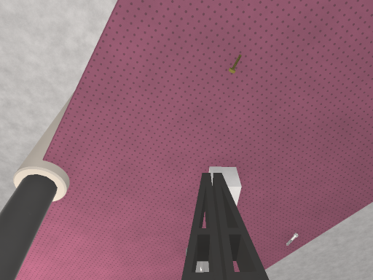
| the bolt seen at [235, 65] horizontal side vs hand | Right. |
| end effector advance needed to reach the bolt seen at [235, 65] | 27.0 centimetres. |
